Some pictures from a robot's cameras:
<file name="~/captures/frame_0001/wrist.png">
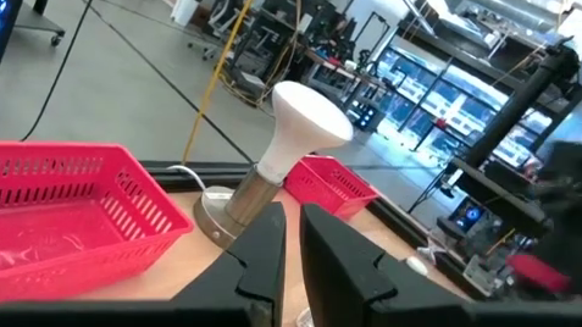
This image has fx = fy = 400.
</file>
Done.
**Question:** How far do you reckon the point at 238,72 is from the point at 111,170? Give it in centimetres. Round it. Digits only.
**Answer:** 454

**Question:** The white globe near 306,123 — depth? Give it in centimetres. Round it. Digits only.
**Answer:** 36

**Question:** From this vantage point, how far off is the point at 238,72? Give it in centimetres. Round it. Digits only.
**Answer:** 471

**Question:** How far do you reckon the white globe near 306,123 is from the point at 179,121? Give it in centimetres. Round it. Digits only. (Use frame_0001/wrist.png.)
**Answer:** 275

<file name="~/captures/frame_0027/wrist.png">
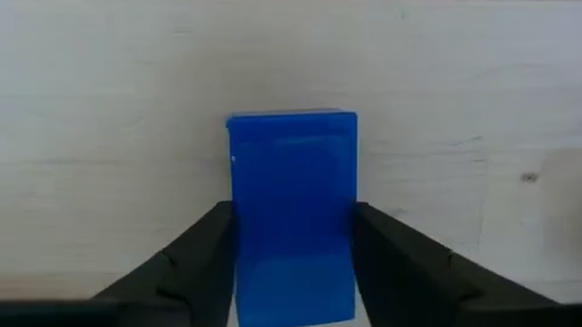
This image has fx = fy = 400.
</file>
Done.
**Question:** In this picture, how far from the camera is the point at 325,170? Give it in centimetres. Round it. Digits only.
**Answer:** 10

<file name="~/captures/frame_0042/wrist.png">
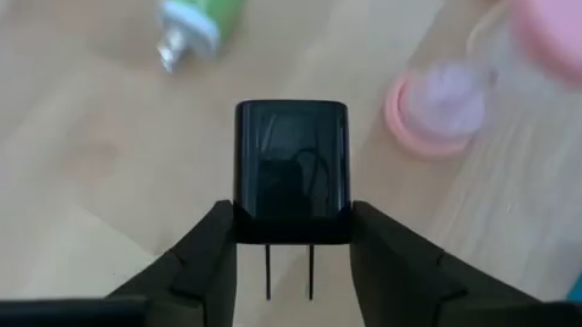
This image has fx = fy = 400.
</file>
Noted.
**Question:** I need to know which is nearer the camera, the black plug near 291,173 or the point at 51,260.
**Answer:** black plug near 291,173

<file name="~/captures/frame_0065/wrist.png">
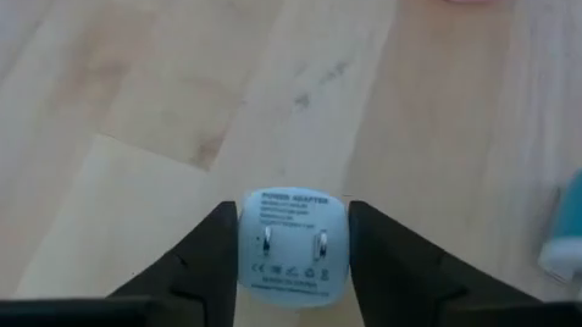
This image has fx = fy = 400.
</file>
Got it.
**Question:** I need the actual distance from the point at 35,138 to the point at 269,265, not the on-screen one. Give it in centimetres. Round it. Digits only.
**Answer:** 11

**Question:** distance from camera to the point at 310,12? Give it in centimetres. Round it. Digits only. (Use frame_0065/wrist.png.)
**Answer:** 16

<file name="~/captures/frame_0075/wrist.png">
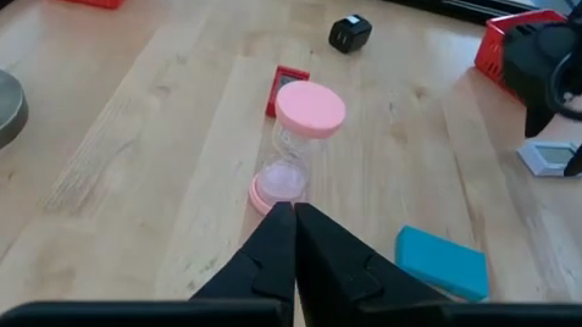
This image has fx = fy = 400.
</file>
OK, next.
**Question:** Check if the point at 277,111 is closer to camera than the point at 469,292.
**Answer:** Yes

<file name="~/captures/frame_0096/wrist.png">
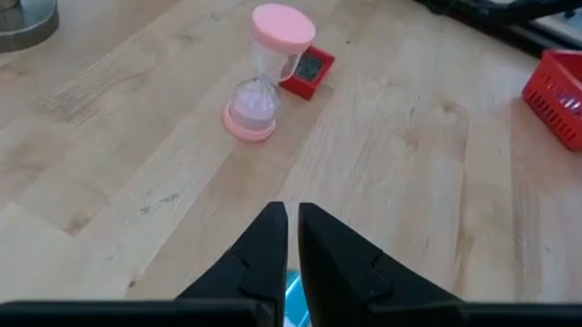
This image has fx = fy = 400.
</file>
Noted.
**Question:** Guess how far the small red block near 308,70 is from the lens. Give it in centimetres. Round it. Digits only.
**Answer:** 38

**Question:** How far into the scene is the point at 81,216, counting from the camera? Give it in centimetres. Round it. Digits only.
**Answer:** 23

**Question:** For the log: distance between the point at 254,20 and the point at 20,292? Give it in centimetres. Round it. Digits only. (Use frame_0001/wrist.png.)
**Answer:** 498

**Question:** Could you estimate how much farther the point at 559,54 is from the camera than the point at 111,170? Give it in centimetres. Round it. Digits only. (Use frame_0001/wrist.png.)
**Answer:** 79

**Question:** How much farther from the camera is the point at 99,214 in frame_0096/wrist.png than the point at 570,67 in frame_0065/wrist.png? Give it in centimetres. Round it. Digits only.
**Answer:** 8

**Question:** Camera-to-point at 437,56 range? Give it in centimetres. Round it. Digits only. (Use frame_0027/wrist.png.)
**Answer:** 12

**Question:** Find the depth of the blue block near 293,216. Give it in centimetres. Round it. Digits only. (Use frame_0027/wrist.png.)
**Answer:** 11

